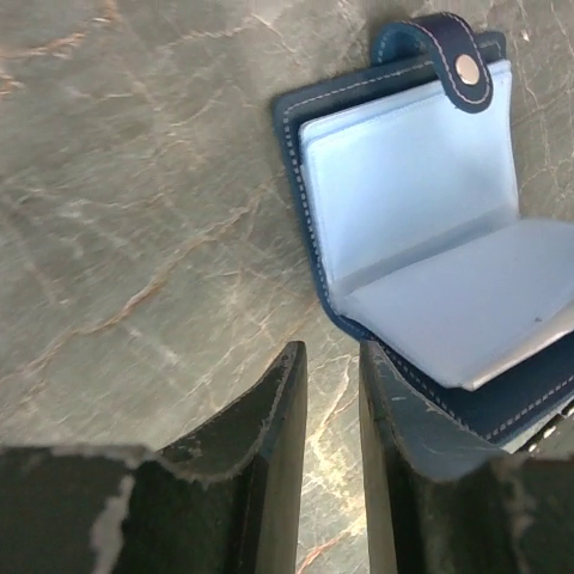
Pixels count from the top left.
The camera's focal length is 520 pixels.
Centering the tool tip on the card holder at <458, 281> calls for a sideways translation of four centimetres right.
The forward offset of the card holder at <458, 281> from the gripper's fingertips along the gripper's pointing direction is four centimetres.
